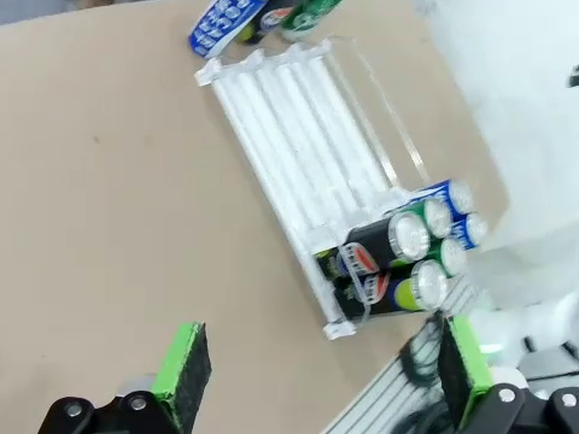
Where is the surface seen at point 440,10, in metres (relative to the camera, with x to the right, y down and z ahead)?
(0.719, -0.945, 1.791)

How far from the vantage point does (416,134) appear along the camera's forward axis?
798 mm

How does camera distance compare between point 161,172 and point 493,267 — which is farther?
point 493,267

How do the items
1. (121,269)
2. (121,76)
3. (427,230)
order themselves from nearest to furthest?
(121,269) → (121,76) → (427,230)

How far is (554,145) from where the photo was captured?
167.6cm

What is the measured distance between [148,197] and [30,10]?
1358 millimetres

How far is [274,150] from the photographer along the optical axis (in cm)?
55.7

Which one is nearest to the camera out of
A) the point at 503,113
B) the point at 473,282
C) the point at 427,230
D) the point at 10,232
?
the point at 10,232

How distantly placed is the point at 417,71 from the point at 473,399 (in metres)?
0.883

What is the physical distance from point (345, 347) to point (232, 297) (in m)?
0.181

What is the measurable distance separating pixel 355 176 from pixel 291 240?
0.164 meters

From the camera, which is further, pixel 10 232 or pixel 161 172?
pixel 161 172

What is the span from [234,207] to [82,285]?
19.9cm

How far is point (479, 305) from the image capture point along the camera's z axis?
3.358 ft

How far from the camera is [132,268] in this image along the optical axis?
0.413 metres

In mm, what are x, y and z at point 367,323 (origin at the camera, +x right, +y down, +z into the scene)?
(109, 149, 593)

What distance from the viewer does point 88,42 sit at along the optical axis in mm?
439

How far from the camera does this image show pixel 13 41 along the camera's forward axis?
382 millimetres

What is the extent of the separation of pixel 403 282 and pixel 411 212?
0.251ft

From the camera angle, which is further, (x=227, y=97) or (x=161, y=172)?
(x=227, y=97)

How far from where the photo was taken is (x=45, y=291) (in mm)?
354

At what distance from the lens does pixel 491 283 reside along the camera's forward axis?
213.8cm

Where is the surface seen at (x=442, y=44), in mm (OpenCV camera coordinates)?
(733, -804, 1870)
